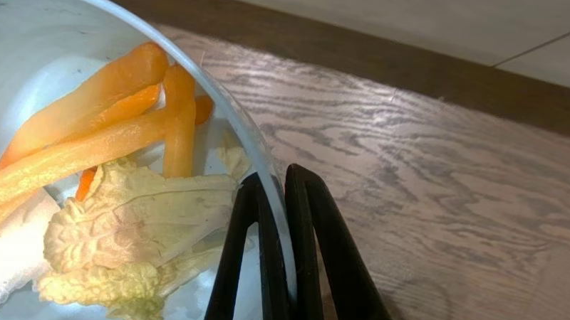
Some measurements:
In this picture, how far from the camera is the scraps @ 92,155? About 4.7 inches
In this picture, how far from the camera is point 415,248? About 28.8 inches
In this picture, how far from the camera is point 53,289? About 5.0 inches
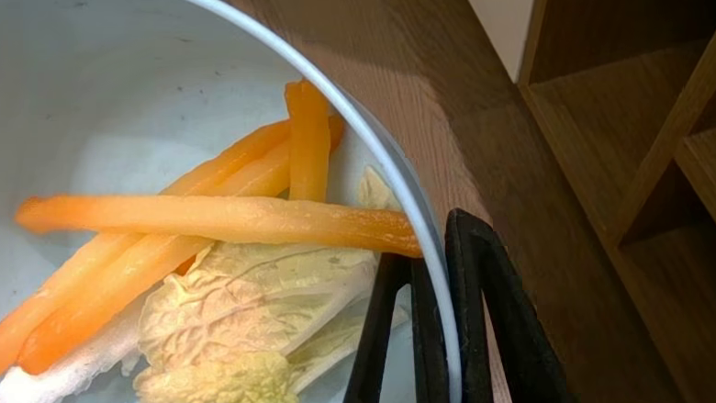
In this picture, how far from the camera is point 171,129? About 5.7 inches
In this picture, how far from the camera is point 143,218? About 4.8 inches
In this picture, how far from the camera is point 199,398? About 5.0 inches
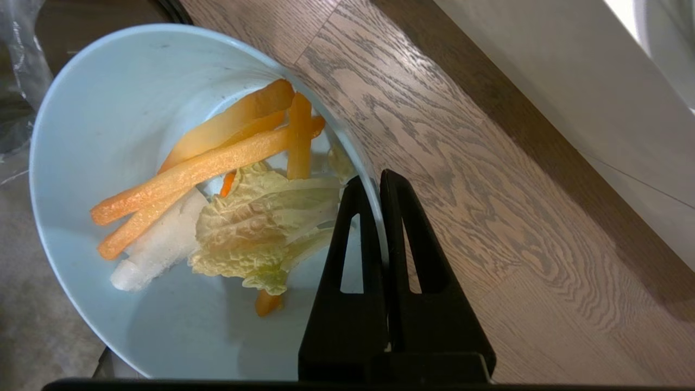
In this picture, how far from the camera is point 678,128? About 9.0 inches
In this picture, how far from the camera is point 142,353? About 4.9 inches
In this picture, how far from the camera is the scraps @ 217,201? About 5.1 inches
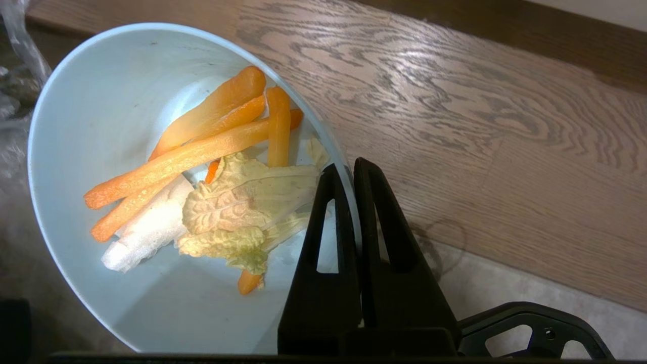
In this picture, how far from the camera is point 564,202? About 26.2 inches
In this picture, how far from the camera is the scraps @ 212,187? About 5.1 inches
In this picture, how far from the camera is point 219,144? About 4.9 inches
